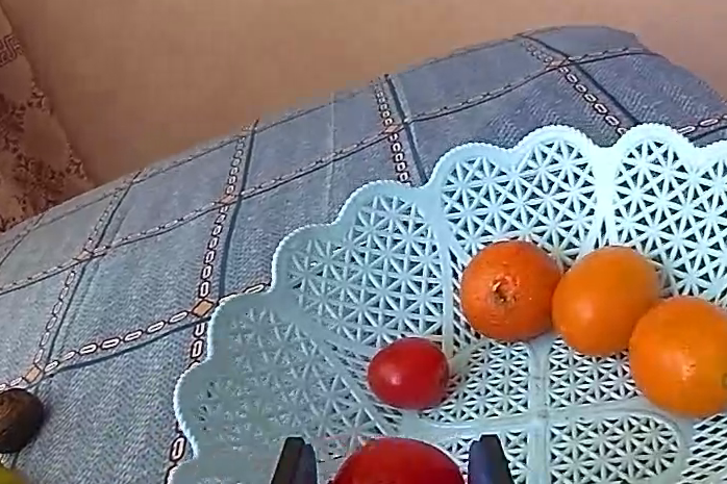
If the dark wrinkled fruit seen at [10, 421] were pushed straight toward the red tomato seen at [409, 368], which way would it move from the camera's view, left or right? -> right
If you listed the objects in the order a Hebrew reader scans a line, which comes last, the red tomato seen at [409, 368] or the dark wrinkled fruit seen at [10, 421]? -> the dark wrinkled fruit
